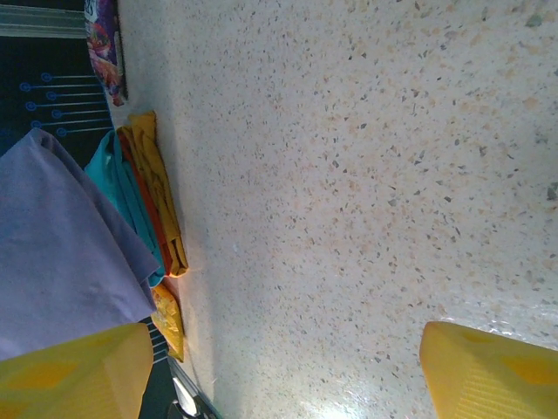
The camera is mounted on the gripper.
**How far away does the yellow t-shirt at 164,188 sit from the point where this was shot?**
452 mm

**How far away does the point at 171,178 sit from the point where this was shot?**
437 mm

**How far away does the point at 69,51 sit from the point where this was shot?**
702 mm

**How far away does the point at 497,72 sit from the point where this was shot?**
112 mm

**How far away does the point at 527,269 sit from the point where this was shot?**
118 mm

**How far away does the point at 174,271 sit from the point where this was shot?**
472 mm

